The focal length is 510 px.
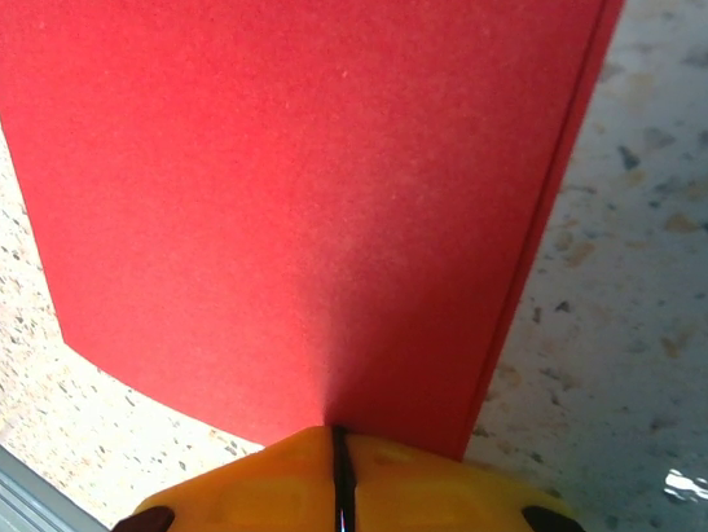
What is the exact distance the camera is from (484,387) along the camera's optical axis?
0.069 meters

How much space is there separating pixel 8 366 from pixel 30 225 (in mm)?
90

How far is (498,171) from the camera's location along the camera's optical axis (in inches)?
2.10

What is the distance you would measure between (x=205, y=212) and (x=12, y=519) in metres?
0.352

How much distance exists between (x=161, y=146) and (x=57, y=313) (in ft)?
0.250

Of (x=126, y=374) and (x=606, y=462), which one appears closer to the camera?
(x=606, y=462)

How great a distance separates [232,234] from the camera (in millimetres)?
79

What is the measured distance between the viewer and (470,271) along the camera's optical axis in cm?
6.1

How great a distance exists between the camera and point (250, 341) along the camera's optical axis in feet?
0.295

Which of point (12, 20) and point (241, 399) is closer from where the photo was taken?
point (12, 20)

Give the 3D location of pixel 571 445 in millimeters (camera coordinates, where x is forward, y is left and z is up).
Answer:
(66, -28, -23)

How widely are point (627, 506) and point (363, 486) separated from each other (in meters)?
0.034

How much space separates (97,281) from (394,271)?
74 mm

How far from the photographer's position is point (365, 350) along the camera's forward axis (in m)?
0.076

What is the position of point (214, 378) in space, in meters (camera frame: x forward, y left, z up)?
(0.103, 0.029, -0.023)

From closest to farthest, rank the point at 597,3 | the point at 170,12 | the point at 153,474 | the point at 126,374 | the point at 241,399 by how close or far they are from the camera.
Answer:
the point at 597,3 → the point at 170,12 → the point at 241,399 → the point at 126,374 → the point at 153,474

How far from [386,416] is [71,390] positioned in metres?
0.117

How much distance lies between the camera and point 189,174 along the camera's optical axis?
77mm

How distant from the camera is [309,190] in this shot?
0.219 ft

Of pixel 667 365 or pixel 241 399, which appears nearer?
pixel 667 365

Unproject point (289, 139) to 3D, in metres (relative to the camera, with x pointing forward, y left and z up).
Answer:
(0.065, 0.008, 0.016)

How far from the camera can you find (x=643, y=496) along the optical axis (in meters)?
0.064

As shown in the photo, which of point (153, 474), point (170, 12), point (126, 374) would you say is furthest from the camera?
point (153, 474)
